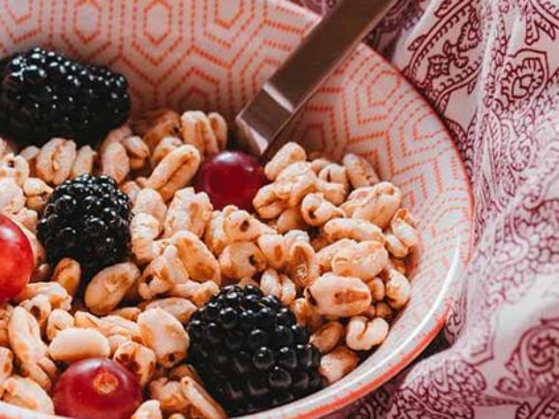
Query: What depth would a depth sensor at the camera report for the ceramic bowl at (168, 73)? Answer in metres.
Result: 0.384
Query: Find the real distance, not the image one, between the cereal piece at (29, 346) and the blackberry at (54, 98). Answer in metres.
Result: 0.060
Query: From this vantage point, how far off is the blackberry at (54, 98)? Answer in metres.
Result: 0.361
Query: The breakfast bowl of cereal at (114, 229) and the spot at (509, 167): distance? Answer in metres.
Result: 0.073
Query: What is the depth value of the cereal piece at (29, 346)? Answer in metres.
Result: 0.323
